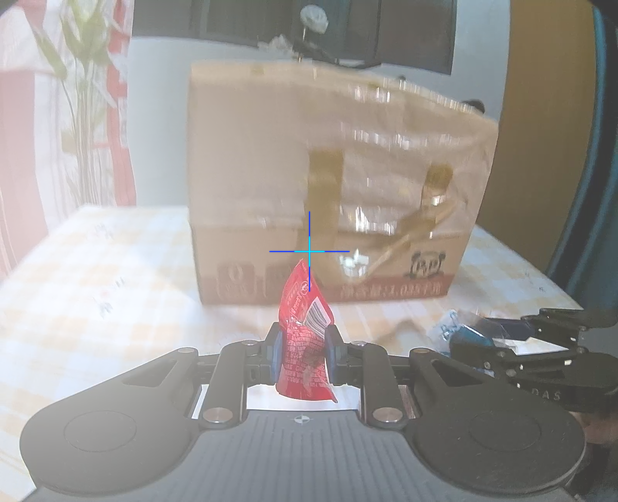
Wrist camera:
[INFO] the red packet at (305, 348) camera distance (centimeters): 14.1
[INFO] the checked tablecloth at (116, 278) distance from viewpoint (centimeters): 29.6
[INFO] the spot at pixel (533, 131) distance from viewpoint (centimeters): 54.1
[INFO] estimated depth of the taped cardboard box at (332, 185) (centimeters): 23.0
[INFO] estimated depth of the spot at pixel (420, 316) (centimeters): 29.6
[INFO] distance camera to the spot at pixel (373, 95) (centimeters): 19.4
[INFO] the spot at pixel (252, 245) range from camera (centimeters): 24.9
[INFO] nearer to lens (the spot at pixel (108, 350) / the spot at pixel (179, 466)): spot at pixel (179, 466)
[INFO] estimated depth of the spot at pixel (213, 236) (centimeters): 23.9
